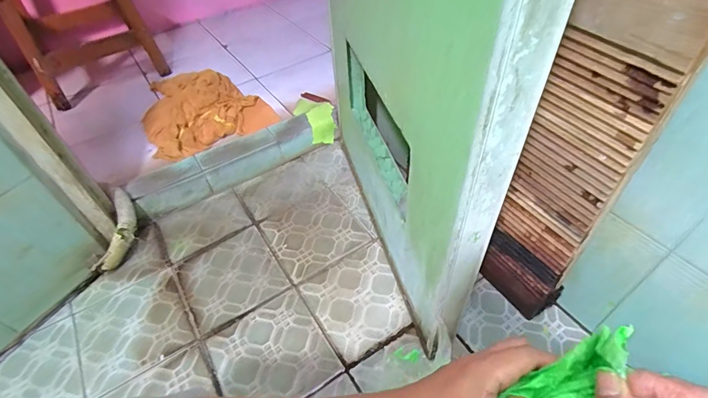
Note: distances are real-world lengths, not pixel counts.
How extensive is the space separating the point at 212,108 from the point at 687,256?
1145mm

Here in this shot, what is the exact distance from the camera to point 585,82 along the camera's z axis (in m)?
0.435

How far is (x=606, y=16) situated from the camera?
380 millimetres

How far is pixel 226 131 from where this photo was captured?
3.612 ft

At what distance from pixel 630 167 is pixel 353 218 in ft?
1.874

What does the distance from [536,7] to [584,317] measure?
615 mm

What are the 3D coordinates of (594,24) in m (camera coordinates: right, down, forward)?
(0.247, -0.180, 0.393)

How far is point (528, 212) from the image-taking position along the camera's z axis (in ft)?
1.961

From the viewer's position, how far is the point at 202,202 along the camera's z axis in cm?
98.8

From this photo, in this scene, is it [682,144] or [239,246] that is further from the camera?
[239,246]

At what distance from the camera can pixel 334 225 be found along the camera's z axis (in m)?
0.901

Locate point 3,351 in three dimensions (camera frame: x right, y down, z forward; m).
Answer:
(-0.685, 0.298, 0.748)

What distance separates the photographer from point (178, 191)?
3.136ft

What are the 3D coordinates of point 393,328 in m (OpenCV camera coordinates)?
(0.074, 0.243, 0.719)

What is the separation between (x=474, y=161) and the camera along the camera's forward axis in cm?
32.7

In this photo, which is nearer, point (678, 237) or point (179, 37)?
point (678, 237)

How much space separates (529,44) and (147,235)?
93.2 cm

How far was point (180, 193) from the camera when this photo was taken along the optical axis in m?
0.959

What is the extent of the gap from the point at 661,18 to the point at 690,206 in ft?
0.794

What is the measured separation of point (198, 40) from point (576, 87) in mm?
1491

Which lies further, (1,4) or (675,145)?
(1,4)

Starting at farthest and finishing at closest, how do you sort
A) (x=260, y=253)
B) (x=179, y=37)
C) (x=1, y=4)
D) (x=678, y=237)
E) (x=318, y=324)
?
(x=179, y=37), (x=1, y=4), (x=260, y=253), (x=318, y=324), (x=678, y=237)

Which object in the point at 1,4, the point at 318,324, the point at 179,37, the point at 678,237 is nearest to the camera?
the point at 678,237
